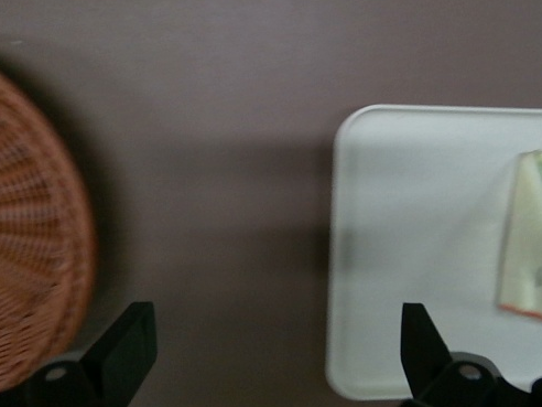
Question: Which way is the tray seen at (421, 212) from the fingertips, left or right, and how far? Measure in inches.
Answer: Best guess: 4.1 in to the right.

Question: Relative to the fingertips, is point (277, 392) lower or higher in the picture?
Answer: Point (277, 392) is lower in the picture.

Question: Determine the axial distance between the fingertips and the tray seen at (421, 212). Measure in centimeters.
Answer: The tray seen at (421, 212) is 19.8 cm ahead.

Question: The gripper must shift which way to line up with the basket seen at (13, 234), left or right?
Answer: For the basket seen at (13, 234), it's left.

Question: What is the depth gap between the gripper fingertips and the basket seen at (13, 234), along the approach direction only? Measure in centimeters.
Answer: 16.5 cm along the approach axis.

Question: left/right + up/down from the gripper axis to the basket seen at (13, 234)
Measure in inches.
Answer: It's 8.6 in to the left and 0.9 in down.

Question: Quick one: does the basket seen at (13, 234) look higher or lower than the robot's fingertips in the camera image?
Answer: In the camera image, the basket seen at (13, 234) appears higher than the robot's fingertips.

